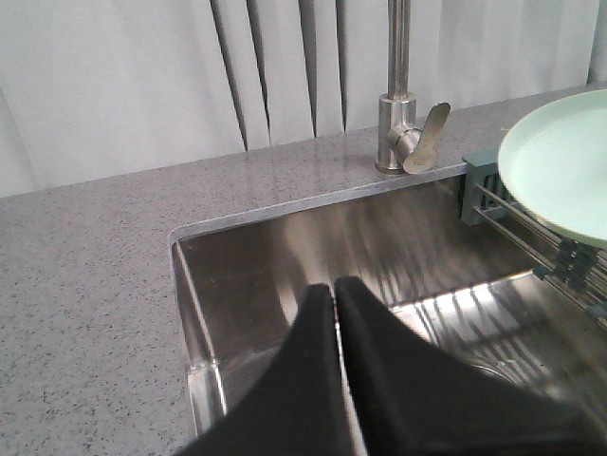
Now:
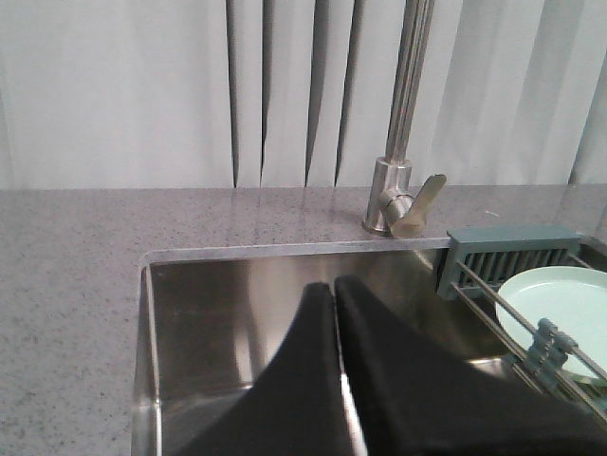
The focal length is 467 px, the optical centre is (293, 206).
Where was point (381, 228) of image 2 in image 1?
[394, 166]
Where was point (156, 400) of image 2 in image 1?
[213, 361]
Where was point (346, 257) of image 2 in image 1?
[364, 201]
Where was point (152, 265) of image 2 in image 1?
[180, 240]
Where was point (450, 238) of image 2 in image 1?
[465, 164]
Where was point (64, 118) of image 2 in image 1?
[70, 113]
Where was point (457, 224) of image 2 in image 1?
[472, 148]
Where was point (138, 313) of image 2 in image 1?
[176, 288]
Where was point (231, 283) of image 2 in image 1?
[258, 244]
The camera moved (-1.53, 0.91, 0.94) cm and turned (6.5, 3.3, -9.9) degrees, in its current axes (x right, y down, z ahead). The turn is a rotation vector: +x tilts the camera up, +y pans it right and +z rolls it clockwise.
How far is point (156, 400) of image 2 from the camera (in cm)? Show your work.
Match in image 1: (213, 361)
Lens distortion: small
With the camera's turn undone = (213, 361) rotated by (-6.5, -3.3, 9.9) degrees = (149, 405)
Disparity in x = 149 - 156 = -7 px, too small to triangulate
Estimated depth: about 51.9 cm
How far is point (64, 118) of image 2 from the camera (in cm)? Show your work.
Match in image 1: (70, 113)
Lens distortion: small
With the camera's turn undone = (70, 113) rotated by (-6.5, -3.3, 9.9) degrees = (56, 126)
Disparity in x = 56 - 64 = -8 px, too small to triangulate
Estimated depth: about 58.3 cm
